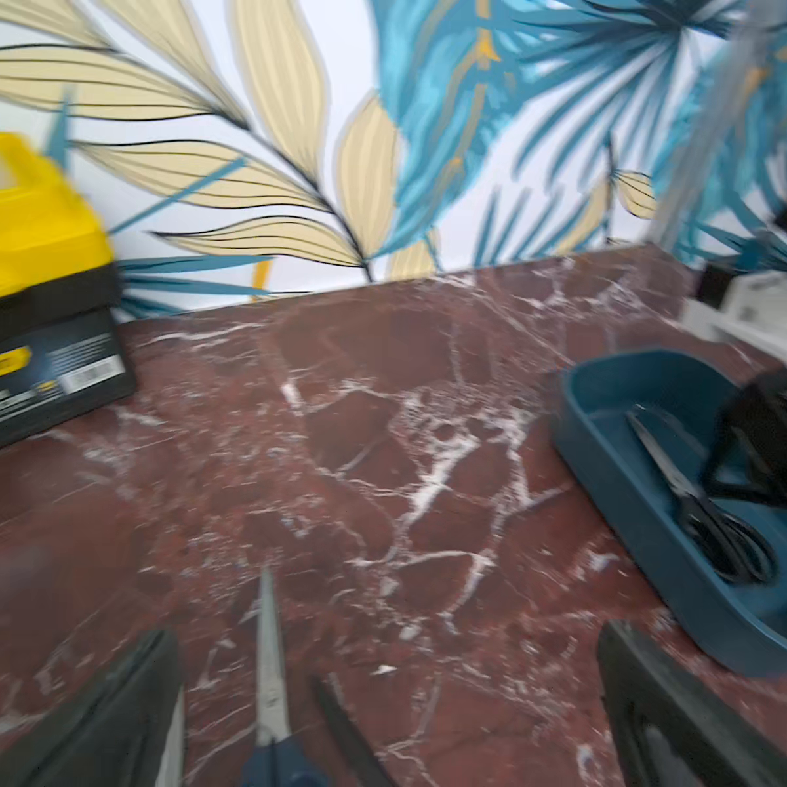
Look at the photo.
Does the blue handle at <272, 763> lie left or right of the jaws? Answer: left
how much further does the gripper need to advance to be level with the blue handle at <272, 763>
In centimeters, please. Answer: around 6.2 cm
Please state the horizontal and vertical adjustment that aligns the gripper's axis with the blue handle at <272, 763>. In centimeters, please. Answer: left: 6.1 cm, down: 18.2 cm
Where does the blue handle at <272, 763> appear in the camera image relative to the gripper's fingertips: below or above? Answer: below
